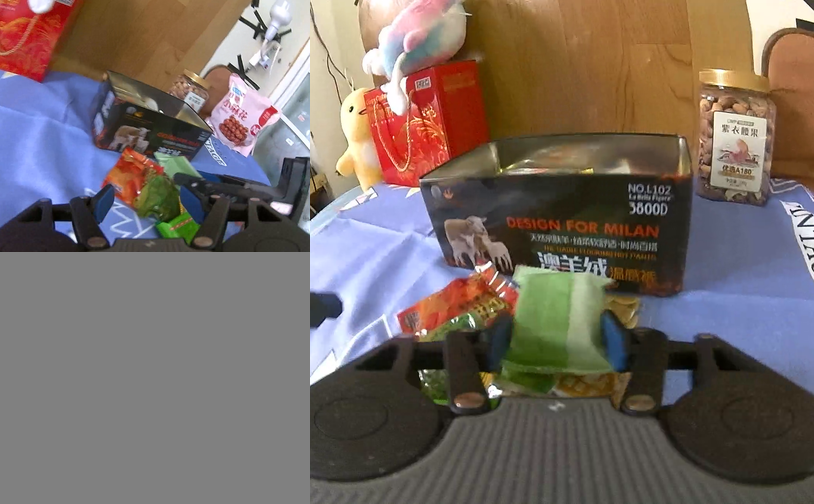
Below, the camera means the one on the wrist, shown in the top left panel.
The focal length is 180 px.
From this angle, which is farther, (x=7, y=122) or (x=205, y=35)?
(x=205, y=35)

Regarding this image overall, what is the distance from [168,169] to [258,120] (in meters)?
0.46

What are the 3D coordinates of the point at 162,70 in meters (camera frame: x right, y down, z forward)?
(0.023, -0.169, 0.533)

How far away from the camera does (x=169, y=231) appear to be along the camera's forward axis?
0.603ft

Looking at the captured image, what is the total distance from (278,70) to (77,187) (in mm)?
874

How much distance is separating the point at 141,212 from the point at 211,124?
0.51 meters

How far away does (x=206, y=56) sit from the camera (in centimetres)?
53.6

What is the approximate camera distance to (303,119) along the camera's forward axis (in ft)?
1.92

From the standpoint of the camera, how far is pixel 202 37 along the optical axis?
0.49 meters

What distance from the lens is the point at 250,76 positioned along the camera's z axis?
0.63 metres

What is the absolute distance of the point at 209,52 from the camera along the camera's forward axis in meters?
0.53

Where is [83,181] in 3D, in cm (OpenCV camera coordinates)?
(-8.4, 6.4, 19.3)

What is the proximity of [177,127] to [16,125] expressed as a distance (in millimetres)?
240

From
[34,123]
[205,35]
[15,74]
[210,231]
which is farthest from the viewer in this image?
[205,35]

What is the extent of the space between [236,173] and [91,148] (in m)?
0.40

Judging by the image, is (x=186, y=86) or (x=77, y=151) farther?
(x=186, y=86)

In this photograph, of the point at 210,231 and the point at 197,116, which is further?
the point at 197,116

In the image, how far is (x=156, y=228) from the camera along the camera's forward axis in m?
0.19

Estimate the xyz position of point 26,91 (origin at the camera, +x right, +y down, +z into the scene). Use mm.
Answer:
(-219, -66, 250)

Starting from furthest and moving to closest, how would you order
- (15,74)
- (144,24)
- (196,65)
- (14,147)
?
(196,65)
(144,24)
(15,74)
(14,147)

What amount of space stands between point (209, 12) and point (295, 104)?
22.12 inches

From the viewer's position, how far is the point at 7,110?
0.20 metres

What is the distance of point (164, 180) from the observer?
25.3 centimetres
